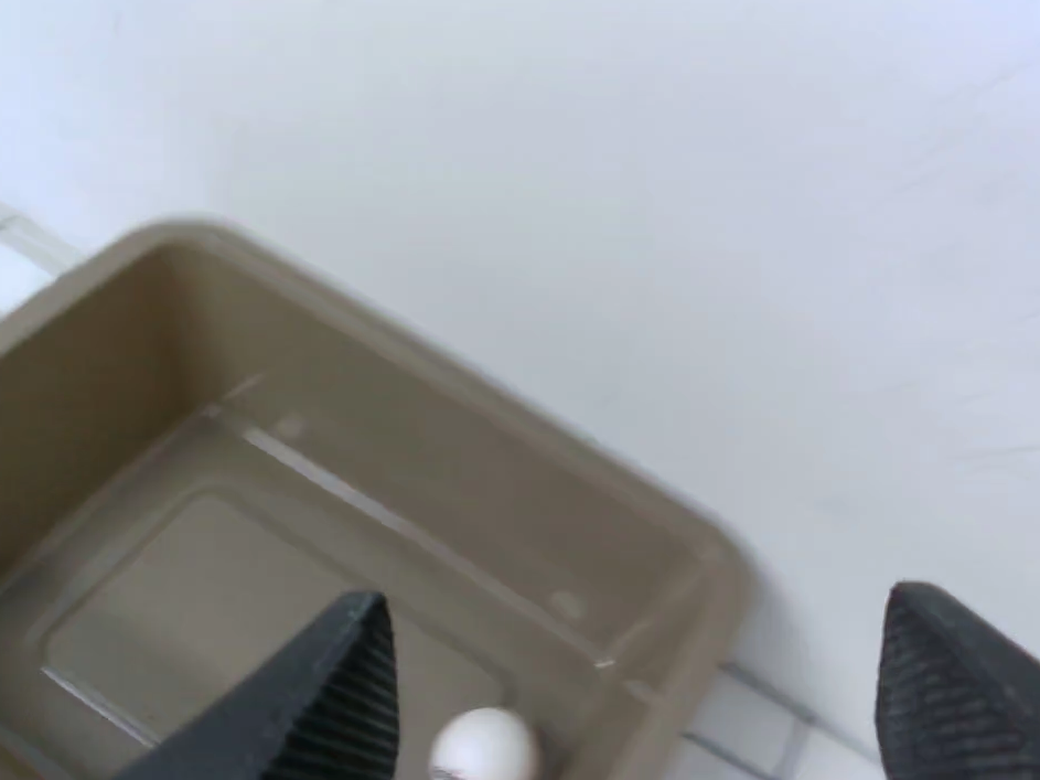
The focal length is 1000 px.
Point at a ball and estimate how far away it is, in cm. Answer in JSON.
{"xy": [483, 748], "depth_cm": 37.8}
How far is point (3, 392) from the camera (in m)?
0.376
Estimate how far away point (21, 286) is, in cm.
48.8
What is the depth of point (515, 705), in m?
0.424
